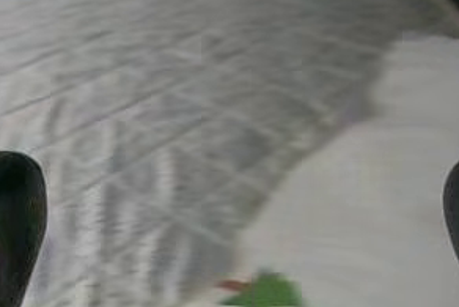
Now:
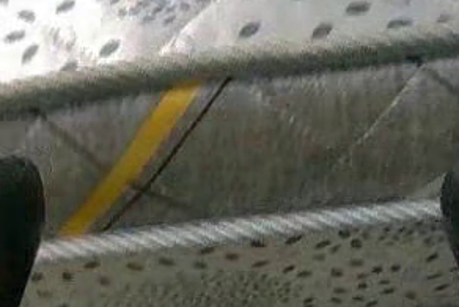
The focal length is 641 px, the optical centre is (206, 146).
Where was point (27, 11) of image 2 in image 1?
out of view
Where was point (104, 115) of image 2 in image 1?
out of view
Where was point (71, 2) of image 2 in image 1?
out of view
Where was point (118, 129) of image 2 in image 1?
out of view
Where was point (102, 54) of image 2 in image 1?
out of view
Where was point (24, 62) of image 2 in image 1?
out of view
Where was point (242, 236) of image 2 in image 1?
out of view
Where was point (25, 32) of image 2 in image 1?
out of view
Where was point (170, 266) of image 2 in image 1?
out of view
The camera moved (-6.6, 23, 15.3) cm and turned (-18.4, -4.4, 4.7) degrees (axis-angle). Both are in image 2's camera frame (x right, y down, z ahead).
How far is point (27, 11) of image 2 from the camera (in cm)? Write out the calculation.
Same point in image 1: out of view, so can't triangulate
Depth by eye ≈ 26.1 cm
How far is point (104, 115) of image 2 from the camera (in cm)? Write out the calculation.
Same point in image 1: out of view, so can't triangulate
Depth by eye ≈ 23.6 cm
